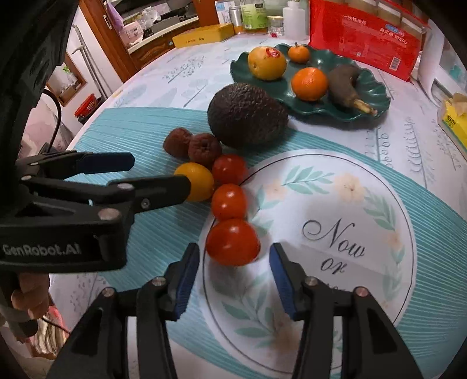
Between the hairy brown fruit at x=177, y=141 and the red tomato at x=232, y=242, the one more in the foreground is the red tomato.
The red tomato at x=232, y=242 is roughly 3.5 cm across.
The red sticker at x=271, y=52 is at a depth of 16.8 cm.
